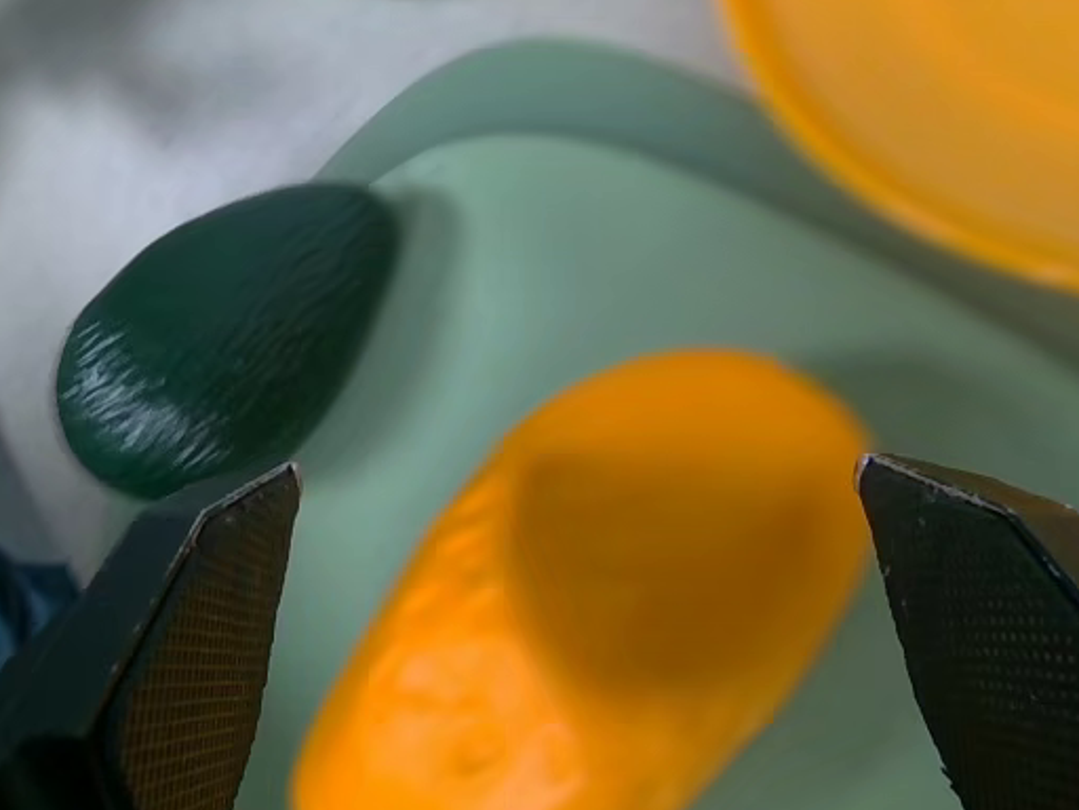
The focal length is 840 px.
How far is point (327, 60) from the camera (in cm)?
24.6
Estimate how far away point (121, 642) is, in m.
0.062
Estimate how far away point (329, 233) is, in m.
0.185
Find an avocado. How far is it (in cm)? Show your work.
Position in the image: (205, 361)
Edge pixels: (58, 394), (385, 289)
Size in pixels = √((385 − 58)² + (394 − 289)²) = 343 px
Actual size ≈ 7.6 cm
Distance = focal length × actual size / size in pixels = 840 × 7.6 / 343 = 18.6 cm
